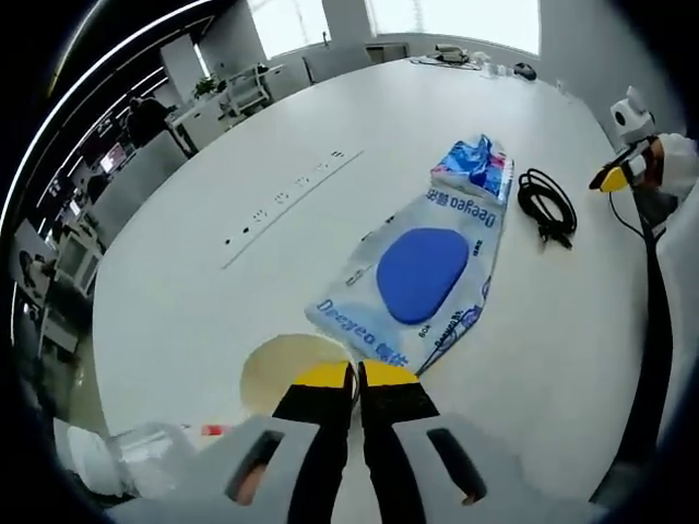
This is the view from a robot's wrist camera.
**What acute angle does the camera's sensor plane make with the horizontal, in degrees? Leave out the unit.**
35

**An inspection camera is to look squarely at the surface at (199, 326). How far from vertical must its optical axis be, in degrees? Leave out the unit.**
0

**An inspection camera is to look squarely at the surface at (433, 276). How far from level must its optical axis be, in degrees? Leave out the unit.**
87

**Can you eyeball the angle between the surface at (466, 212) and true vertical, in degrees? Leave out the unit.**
55

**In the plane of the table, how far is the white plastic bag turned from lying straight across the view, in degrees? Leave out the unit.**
56

